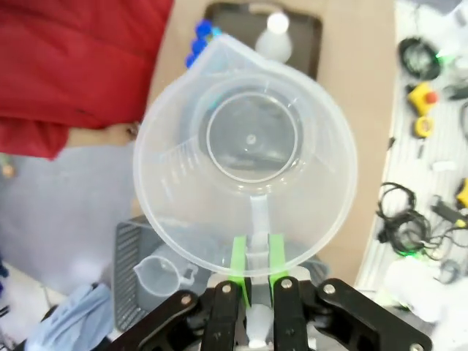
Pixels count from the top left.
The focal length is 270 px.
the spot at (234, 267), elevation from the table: 497 millimetres
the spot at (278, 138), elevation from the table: 414 millimetres
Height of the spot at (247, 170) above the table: 408 millimetres
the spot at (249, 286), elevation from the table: 496 millimetres
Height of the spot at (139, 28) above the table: 61 millimetres
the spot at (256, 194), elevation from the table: 419 millimetres
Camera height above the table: 604 millimetres
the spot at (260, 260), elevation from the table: 491 millimetres
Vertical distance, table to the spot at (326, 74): 0 millimetres
